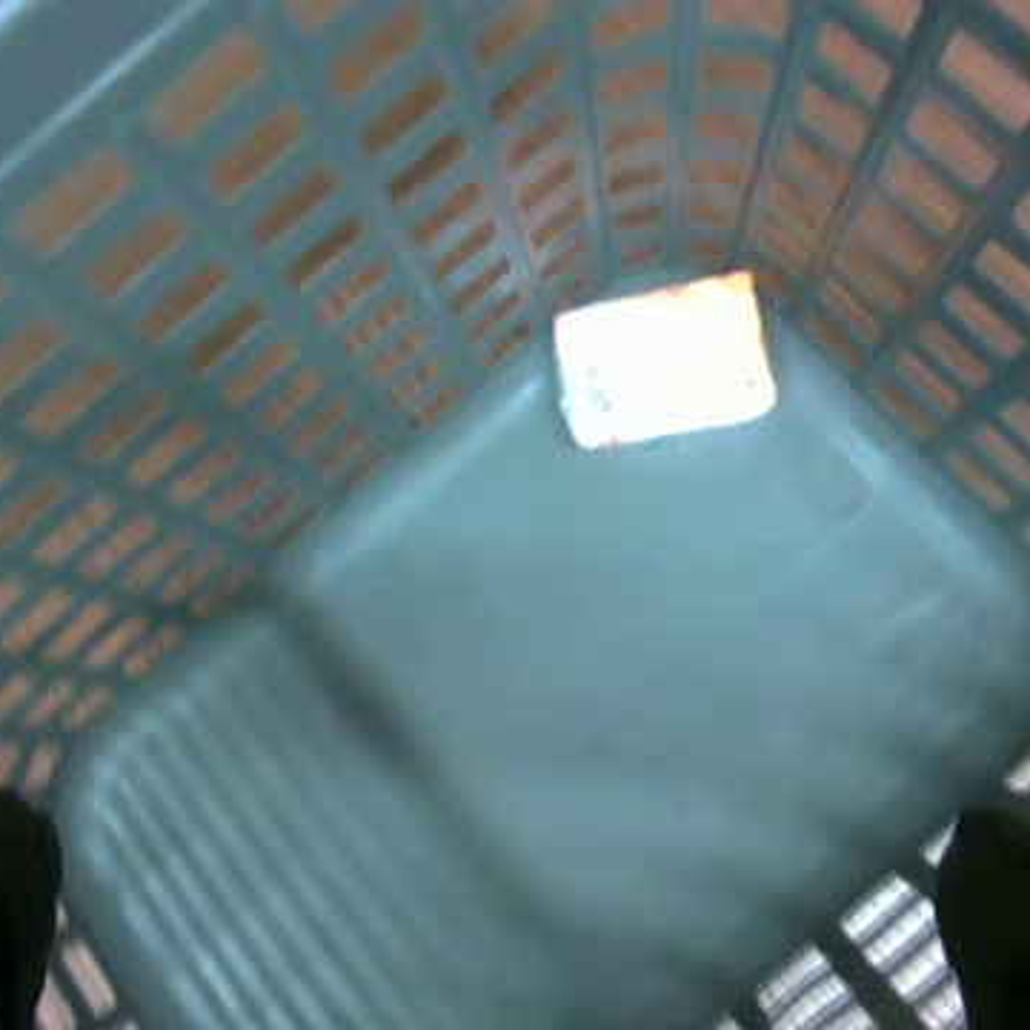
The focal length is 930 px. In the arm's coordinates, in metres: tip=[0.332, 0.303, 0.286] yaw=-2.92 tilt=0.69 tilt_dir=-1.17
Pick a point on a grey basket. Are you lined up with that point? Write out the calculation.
Grey basket: pixel (92, 510)
Going straight down, the gripper lands at: (589, 759)
Gap right in the image ≈ -0.134 m
Gap up in the image ≈ 0.070 m
Image right, in the arm's axes = (cos(yaw), sin(yaw)) = (cos(-2.92), sin(-2.92)) = (-0.976, -0.220)
Image up, in the arm's axes = (-sin(yaw), cos(yaw)) = (0.220, -0.976)
Move = gap right × image right + gap up × image up = -0.134 × (-0.976, -0.220) + 0.070 × (0.220, -0.976) = (0.146, -0.039) m
New position = tip + move = (0.332, 0.303) + (0.146, -0.039) = (0.478, 0.264) m
Length of the move = √(0.146² + (-0.039)²) = 0.151 m
Lined up (within 0.02 m)? 0.151 ≥ 0.02, so no
